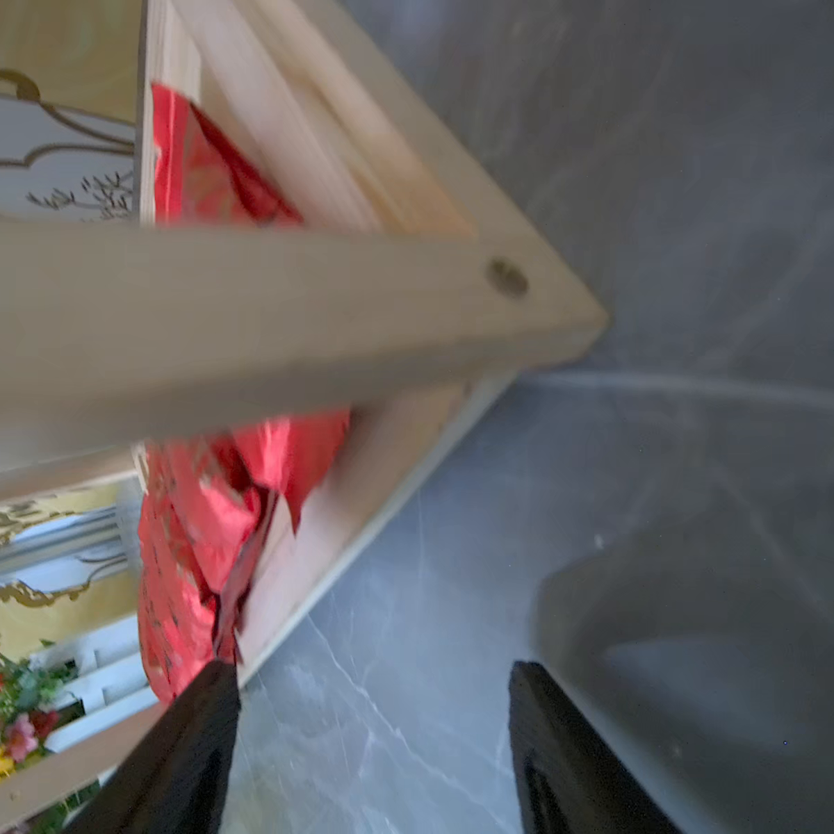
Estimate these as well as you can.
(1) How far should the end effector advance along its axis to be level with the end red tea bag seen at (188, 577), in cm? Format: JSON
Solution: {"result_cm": 6.3}
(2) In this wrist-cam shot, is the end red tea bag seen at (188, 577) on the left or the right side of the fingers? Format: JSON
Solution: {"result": "left"}
